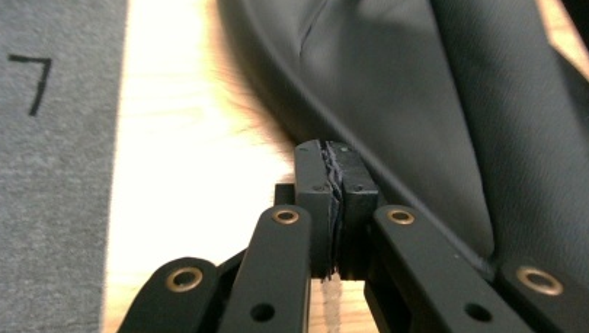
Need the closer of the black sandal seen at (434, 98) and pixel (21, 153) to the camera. the black sandal seen at (434, 98)
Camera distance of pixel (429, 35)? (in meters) 0.15 metres
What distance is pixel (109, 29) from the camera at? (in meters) 0.84 metres
